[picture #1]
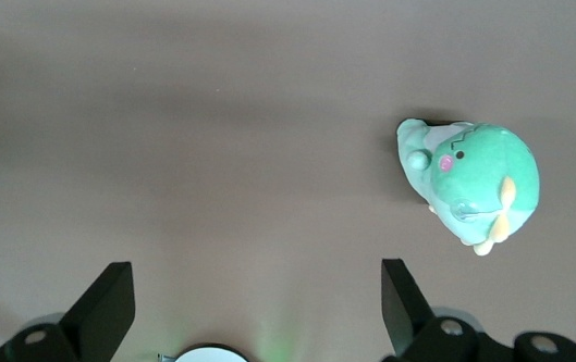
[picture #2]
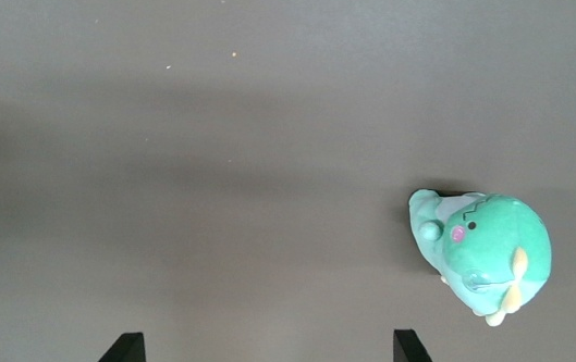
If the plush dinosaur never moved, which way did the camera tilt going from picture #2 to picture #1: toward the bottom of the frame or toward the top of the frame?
Toward the bottom of the frame.
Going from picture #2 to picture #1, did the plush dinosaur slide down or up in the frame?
Up.
